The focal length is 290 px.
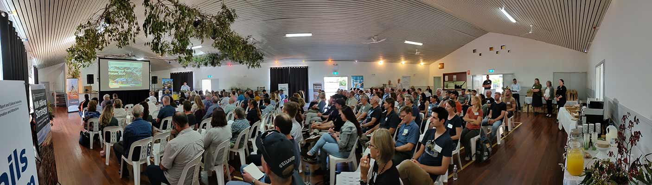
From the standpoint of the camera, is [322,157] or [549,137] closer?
[322,157]

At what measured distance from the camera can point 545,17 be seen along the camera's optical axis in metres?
6.59

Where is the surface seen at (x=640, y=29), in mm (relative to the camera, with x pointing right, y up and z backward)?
(2916, 587, -2650)

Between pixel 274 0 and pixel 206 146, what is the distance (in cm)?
525

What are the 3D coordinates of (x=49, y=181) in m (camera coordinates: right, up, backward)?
(-2.30, -0.74, -2.38)

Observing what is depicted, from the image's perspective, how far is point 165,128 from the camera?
5730mm

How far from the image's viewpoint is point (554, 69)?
11930 mm

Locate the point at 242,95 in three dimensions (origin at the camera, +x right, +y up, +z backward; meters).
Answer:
(-3.15, -0.13, -10.81)

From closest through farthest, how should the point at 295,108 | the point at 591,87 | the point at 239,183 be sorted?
the point at 239,183 < the point at 295,108 < the point at 591,87

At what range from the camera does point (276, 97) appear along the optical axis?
10.5m

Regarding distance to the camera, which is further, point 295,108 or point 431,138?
point 295,108

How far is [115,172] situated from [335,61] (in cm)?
1256

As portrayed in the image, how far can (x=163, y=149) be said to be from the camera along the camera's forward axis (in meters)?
3.89

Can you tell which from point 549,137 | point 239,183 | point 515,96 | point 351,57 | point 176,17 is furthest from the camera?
point 351,57

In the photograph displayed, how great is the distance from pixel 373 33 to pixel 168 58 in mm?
13375

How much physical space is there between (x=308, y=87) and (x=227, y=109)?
32.2ft

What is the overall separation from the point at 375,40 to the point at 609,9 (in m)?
7.20

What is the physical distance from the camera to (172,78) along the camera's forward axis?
2061cm

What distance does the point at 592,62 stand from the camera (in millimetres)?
8422

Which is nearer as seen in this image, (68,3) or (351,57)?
(68,3)

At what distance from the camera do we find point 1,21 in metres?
2.47

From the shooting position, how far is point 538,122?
8891 mm

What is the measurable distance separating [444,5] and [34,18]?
9.25 meters
